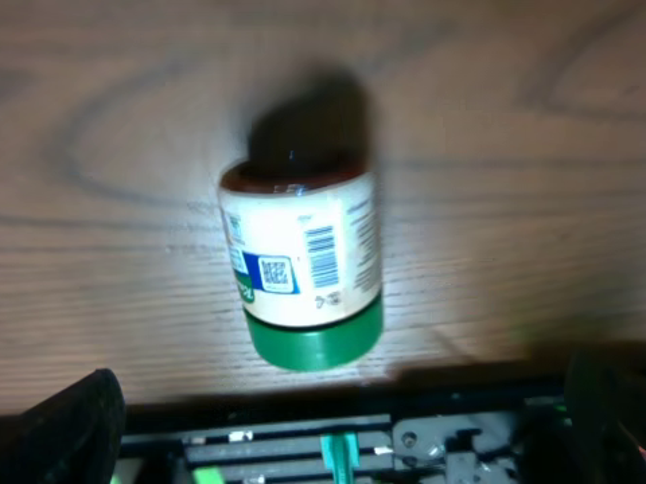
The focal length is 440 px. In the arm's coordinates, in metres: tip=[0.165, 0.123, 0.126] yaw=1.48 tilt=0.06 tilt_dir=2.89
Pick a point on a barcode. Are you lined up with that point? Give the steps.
Barcode: pixel (320, 235)
Spot straight below the gripper: (332, 257)
Offset right in the picture: about -0.004 m
Offset up in the picture: about 0.009 m
Picture right, in the arm's axes = (cos(yaw), sin(yaw)) = (cos(1.48), sin(1.48)) = (0.091, 0.996)
Picture up, in the arm's axes = (-sin(yaw), cos(yaw)) = (-0.996, 0.091)
Move = offset right * picture right + offset up * picture up = -0.004 * (0.091, 0.996) + 0.009 * (-0.996, 0.091) = (-0.009, -0.003) m
Target = tip + move = (0.165, 0.123) + (-0.009, -0.003) = (0.156, 0.120) m
Length of the move = sqrt((-0.009)^2 + (-0.003)^2) = 0.009 m
Lined up (within 0.02 m)? 0.009 < 0.02, so yes
